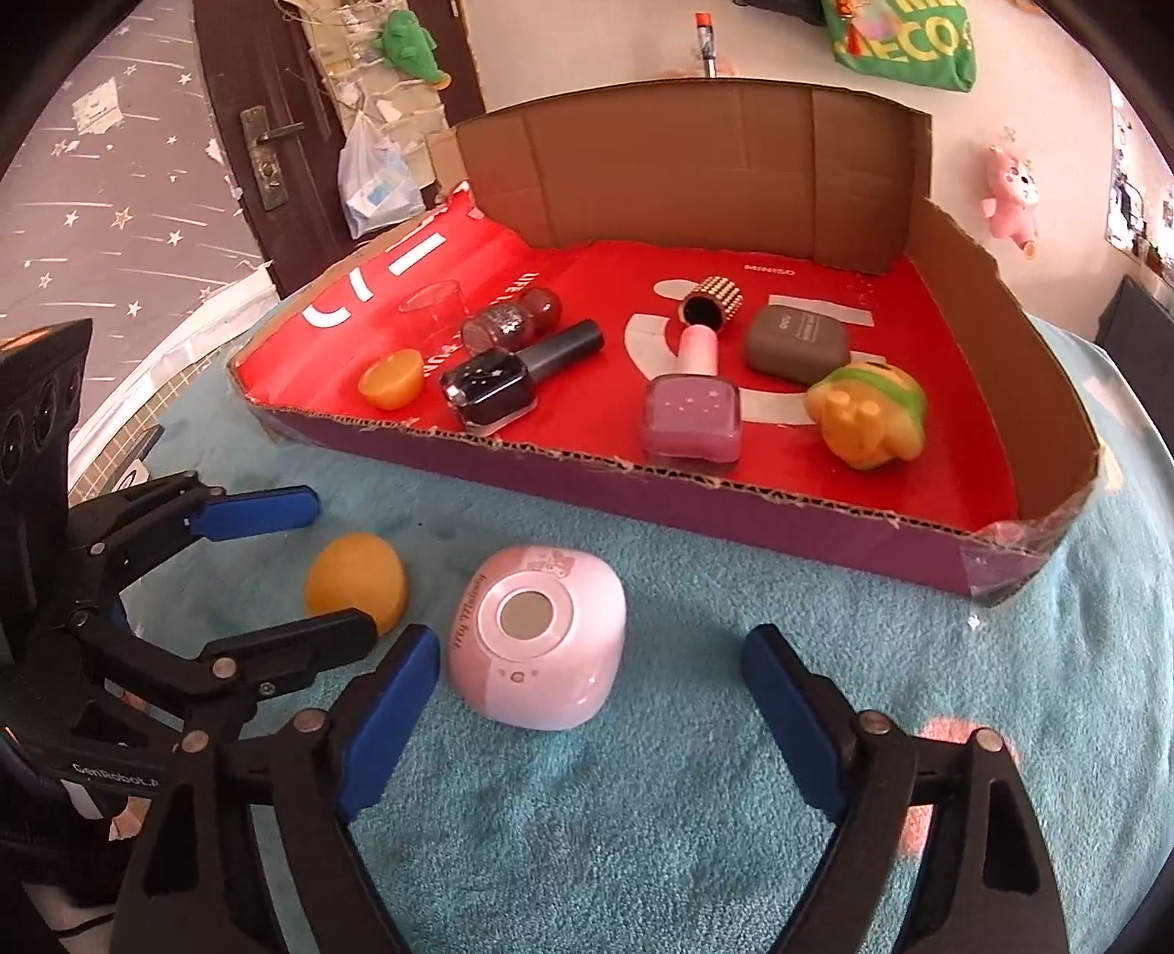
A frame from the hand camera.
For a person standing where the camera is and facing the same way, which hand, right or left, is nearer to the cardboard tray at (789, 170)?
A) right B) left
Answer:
A
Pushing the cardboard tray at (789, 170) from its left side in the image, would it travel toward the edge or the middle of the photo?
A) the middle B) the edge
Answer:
B
